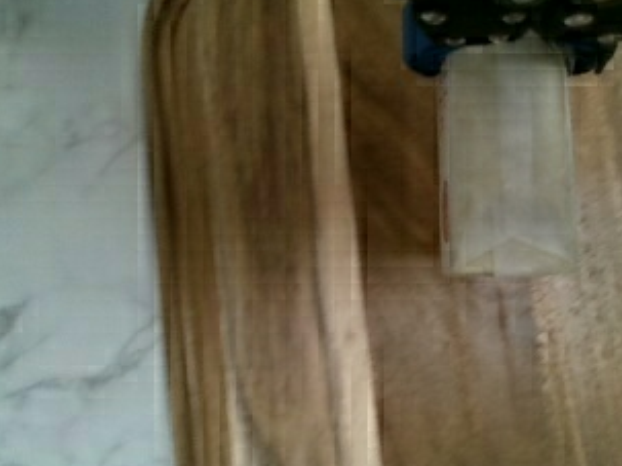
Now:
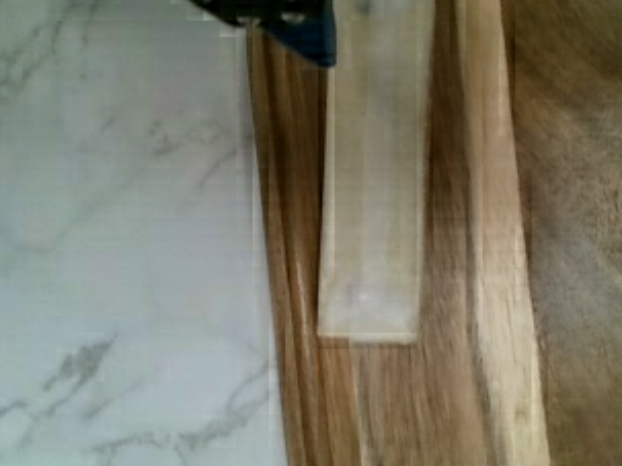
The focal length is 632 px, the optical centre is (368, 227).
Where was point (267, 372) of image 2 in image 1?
[153, 323]
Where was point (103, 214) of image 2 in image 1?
[21, 196]
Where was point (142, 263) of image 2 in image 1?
[53, 236]
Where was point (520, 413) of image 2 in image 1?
[350, 338]
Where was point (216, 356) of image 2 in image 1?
[113, 310]
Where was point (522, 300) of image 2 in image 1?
[351, 250]
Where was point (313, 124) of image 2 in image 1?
[191, 118]
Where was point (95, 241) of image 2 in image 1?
[13, 218]
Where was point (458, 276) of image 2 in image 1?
[303, 232]
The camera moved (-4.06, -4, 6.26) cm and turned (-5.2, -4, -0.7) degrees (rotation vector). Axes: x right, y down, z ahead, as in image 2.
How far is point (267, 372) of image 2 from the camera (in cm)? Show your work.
Same point in image 1: (153, 323)
Lens distortion: small
Corrected for the turn = (153, 323) rotated by (5.2, 4, 0.7) degrees = (202, 261)
Disparity in y = 261 − 372 = -111 px
Pixels from centre = 261 − 227 = 34 px
Depth = (focal length × move down − pixels from centre × move ahead) ÷ disparity = (632 × (-4) − 34 × 6.26) ÷ (-111) = (-2528 − 212.84) ÷ (-111) = -2740.84 ÷ (-111) = 24.7 cm
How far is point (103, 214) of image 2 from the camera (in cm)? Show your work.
Same point in image 1: (21, 196)
Lens distortion: small
Corrected for the turn = (21, 196) rotated by (5.2, 4, 0.7) degrees = (74, 136)
Disparity in y = 136 − 214 = -78 px
Pixels from centre = 136 − 227 = -91 px
Depth = (focal length × move down − pixels from centre × move ahead) ÷ disparity = (632 × (-4) − (-91) × 6.26) ÷ (-78) = (-2528 − (-569.66)) ÷ (-78) = -1958.34 ÷ (-78) = 25.1 cm
